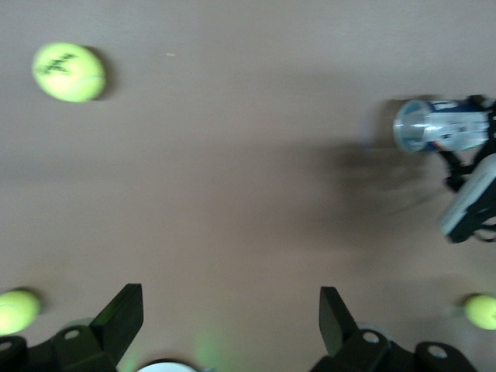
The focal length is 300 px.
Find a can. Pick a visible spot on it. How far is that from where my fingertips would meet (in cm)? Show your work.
Where the fingertips would meet: at (231, 302), depth ≈ 16.4 cm
Can: at (428, 125), depth ≈ 40.3 cm
Ahead = object depth − fingertip depth = 40.3 − 16.4 = 23.9 cm
Right of the fingertips ≈ 25.1 cm
Down from the fingertips ≈ -14.8 cm
Total distance = √(ahead² + right² + down²) = √(23.9² + 25.1² + (-14.8)²) = 37.7 cm
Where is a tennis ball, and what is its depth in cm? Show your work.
Location: (67, 71)
Edges: (68, 43), (68, 101)
Size in pixels = 101 − 43 = 58 px
Actual size ≈ 6.5 cm
Depth = focal length × actual size ÷ size in pixels = 300 × 6.5 ÷ 58 = 33.6 cm
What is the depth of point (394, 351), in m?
0.102
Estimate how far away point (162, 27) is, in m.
0.387
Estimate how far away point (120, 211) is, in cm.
48.4
